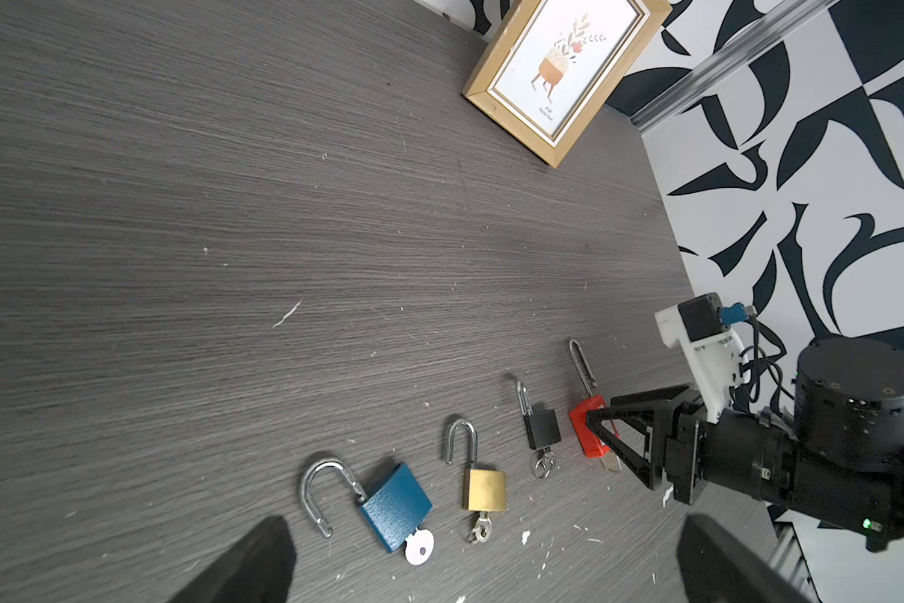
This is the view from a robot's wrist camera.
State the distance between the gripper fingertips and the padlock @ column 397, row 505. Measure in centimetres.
Roughly 17.9 centimetres
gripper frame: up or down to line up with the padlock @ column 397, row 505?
Down
